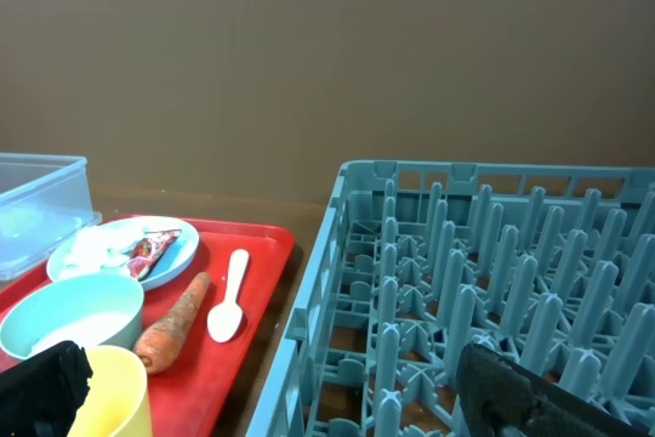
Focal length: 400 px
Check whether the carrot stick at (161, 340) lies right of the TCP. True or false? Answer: False
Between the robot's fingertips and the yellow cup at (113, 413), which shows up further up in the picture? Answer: The robot's fingertips are further up in the picture.
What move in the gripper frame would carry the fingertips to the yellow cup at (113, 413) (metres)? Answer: It's 0.103 metres left, 0.151 metres down and 0.107 metres forward.
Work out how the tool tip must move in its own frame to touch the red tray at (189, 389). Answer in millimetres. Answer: Using the gripper's own axes, the move from the fingertips to the red tray at (189, 389) is 66 millimetres left, 187 millimetres down and 159 millimetres forward.
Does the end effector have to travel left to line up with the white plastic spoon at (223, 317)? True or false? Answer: True
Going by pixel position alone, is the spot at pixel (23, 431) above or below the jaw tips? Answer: In the picture, the spot at pixel (23, 431) is below the jaw tips.
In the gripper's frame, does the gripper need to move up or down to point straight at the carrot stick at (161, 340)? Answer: Move down.
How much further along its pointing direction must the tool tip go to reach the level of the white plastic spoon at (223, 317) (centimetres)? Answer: About 24.2 centimetres.
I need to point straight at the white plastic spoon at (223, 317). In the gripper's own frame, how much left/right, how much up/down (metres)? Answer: Go 0.048 metres left and 0.180 metres down.
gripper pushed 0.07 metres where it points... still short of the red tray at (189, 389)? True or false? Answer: True
